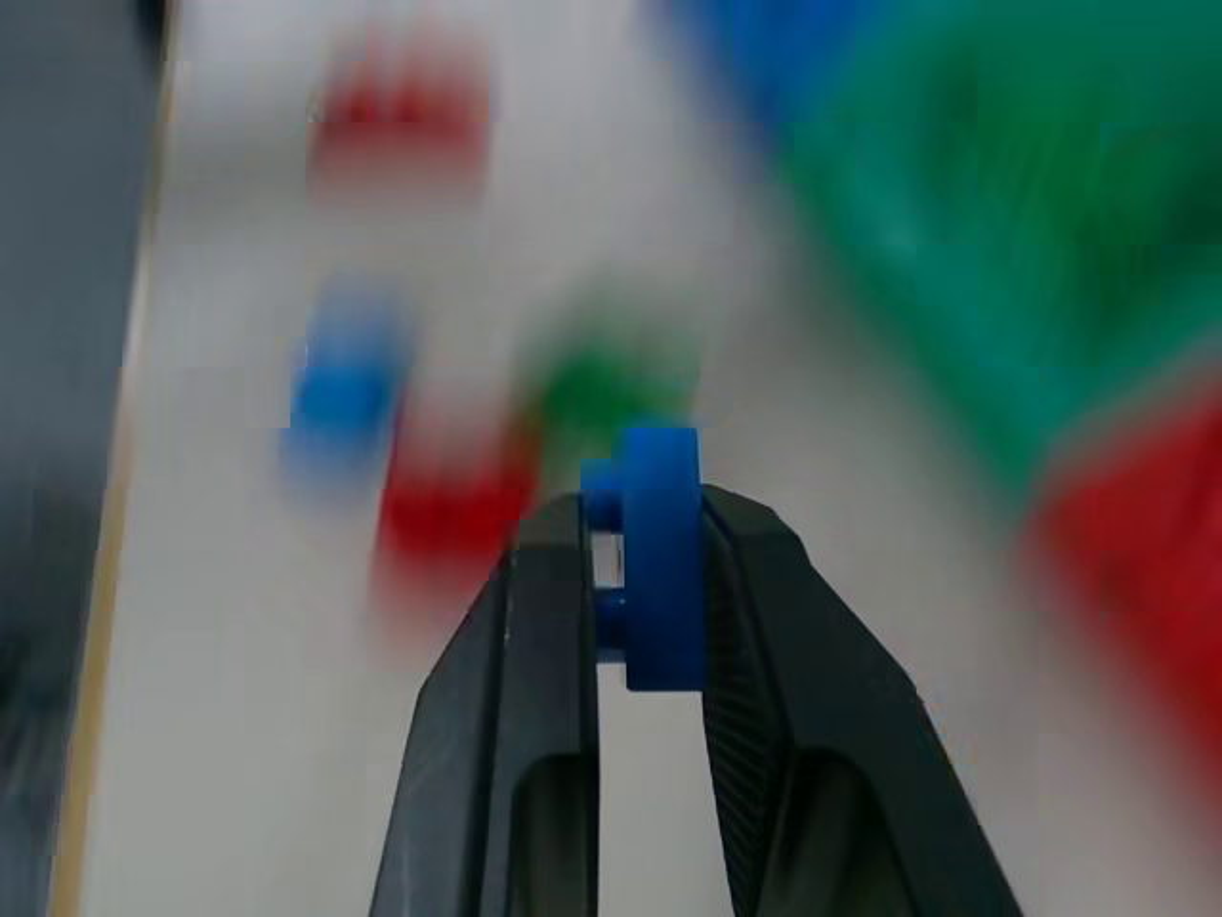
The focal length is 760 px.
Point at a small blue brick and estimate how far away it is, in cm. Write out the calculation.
Position in the image: (661, 554)
Opposite edges: (640, 428), (644, 690)
Apparent size = √((644 - 640)² + (690 - 428)²) = 262 px
Physical size ≈ 3.1 cm
Depth = focal length · physical size / apparent size = 760 · 3.1 / 262 = 9.0 cm
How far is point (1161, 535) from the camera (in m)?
0.128
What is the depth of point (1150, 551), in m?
0.130
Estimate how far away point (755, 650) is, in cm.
6.7
